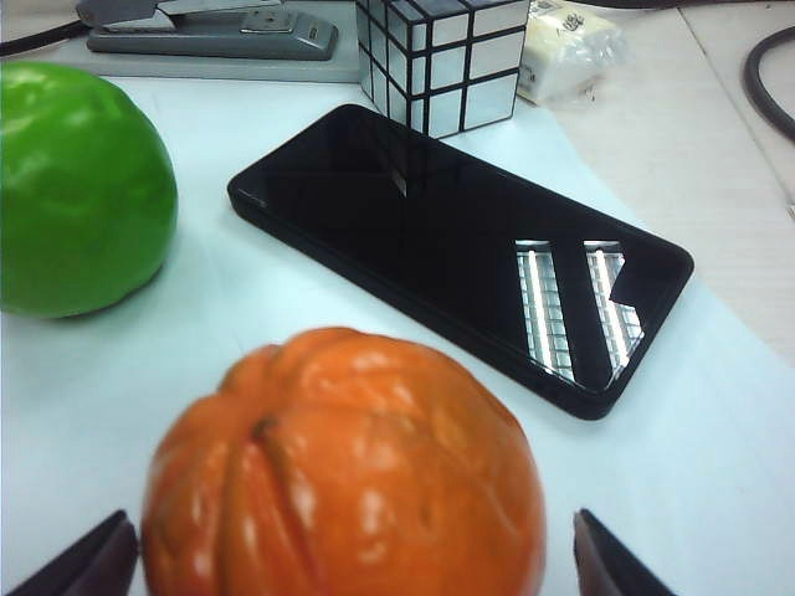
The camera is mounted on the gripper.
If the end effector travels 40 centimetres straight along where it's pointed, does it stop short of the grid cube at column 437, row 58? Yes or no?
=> No.
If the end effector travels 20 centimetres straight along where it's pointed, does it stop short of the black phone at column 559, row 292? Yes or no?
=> No.
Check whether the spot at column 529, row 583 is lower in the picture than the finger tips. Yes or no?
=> Yes.
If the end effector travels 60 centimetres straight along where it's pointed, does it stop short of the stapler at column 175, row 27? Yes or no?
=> No.
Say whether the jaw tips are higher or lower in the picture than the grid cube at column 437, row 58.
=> Lower.
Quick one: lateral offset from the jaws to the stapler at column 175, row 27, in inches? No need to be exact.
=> 5 left
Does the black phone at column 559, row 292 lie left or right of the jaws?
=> right
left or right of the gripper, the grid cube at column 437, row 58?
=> right
